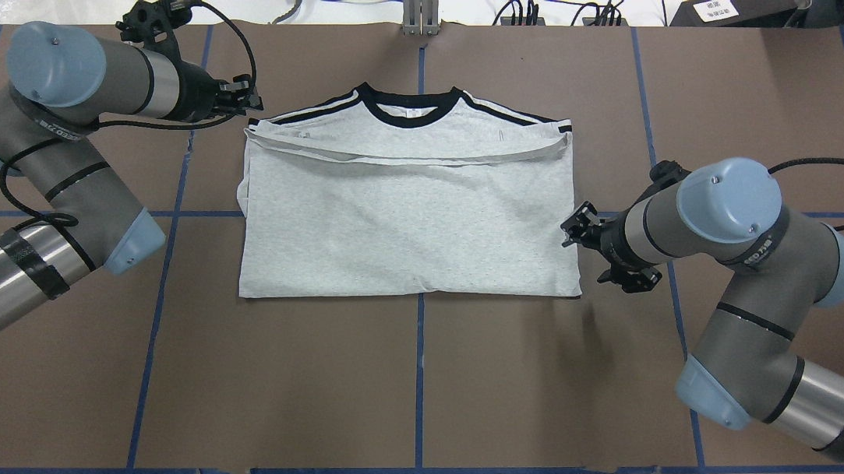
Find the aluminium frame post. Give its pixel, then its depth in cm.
(421, 17), 99.1 cm
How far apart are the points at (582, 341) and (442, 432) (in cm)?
25.2
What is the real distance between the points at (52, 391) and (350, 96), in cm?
66.2
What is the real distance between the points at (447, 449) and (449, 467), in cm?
2.4
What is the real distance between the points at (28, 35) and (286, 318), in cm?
46.1
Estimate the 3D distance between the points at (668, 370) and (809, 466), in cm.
22.3
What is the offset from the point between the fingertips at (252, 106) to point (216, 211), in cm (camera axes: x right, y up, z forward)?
-8.4, -14.8, 7.7
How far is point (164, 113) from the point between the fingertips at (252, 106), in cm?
19.9
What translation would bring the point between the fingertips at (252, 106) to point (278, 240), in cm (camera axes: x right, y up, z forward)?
2.6, -19.9, 4.7
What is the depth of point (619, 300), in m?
0.854
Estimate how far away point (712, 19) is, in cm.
108.7
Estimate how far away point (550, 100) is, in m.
0.984
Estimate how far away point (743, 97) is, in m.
0.986
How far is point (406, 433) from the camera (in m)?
0.776
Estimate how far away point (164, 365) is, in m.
0.805
